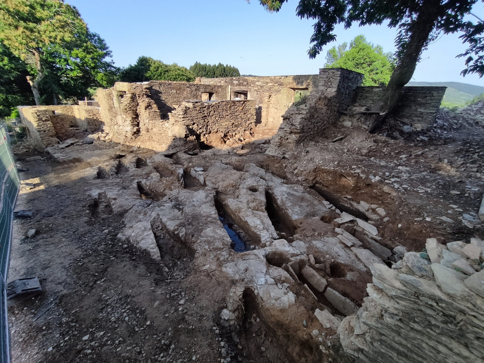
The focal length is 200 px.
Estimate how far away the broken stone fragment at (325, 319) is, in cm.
252.9
